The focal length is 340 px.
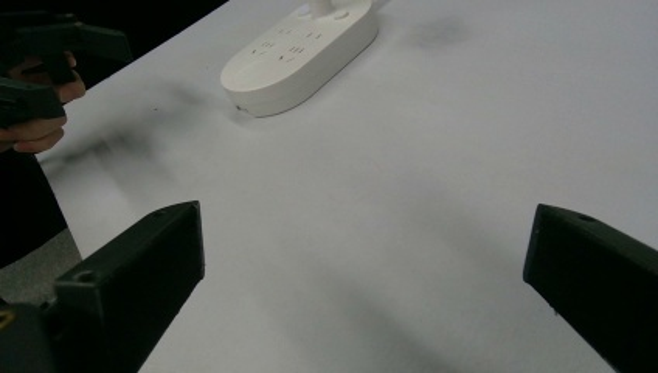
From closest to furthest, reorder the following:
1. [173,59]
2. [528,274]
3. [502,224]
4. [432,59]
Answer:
[528,274], [502,224], [432,59], [173,59]

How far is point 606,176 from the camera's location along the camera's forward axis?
0.172m

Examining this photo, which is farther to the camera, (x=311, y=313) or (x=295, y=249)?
(x=295, y=249)

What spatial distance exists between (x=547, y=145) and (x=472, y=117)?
50 millimetres

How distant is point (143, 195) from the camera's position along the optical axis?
0.293 metres

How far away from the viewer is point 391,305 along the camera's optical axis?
16.7cm

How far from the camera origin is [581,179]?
17.5 cm

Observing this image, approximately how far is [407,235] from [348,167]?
0.070 m

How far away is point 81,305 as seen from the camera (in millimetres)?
57

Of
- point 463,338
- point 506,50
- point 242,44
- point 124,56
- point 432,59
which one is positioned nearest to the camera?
point 463,338

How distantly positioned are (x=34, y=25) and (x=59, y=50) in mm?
26

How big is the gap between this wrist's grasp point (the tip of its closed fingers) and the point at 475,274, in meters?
0.088

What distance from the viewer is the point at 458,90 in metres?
0.249

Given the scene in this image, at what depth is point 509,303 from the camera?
0.150 m

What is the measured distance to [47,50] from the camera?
0.936 feet

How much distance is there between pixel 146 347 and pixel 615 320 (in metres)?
0.096

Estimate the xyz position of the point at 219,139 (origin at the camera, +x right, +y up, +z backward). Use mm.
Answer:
(-100, 43, -310)

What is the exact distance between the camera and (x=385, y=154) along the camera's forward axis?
0.232 metres

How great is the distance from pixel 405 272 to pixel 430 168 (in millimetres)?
71

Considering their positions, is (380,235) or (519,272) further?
(380,235)

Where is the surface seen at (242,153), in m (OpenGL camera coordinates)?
(-0.073, 0.028, -0.286)

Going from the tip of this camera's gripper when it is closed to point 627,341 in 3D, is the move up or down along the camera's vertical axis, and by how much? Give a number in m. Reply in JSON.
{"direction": "down", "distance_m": 0.024}

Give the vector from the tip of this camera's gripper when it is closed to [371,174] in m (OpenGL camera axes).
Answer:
(0.020, 0.014, -0.112)

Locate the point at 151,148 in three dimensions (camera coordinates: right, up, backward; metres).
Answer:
(-0.179, 0.038, -0.339)

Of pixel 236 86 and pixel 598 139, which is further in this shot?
pixel 236 86

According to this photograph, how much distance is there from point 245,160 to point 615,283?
248 mm

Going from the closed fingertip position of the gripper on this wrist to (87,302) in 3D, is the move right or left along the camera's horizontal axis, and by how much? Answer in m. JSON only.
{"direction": "left", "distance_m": 0.050}
